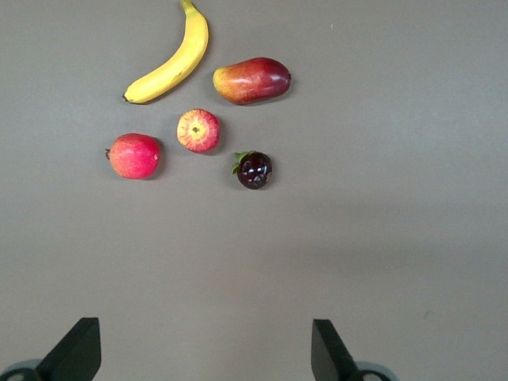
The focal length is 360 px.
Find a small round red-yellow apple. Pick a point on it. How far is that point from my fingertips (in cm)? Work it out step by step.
Where the fingertips would meet: pixel (206, 338), depth ≈ 16.4 cm
Small round red-yellow apple: pixel (198, 132), depth ≈ 56.2 cm
Ahead = object depth − fingertip depth = 56.2 − 16.4 = 39.8 cm
Right of the fingertips ≈ -3.7 cm
Down from the fingertips ≈ -17.1 cm
Straight-line distance = √(ahead² + right² + down²) = √(39.8² + (-3.7)² + (-17.1)²) = 43.5 cm
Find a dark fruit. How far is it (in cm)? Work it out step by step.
Position in the image: (254, 169)
Edges: (232, 170), (271, 170)
Size in pixels = 271 − 232 = 39 px
Physical size ≈ 6.5 cm
Depth = focal length × physical size / size in pixels = 360 × 6.5 / 39 = 60.0 cm
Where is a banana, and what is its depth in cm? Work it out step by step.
Position in the image: (166, 76)
Edges: (147, 101), (201, 13)
Size in pixels = √((201 − 147)² + (101 − 13)²) = 103 px
Physical size ≈ 16.5 cm
Depth = focal length × physical size / size in pixels = 360 × 16.5 / 103 = 57.7 cm
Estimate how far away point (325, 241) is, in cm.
63.5
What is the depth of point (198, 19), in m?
0.574
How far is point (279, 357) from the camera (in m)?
0.670
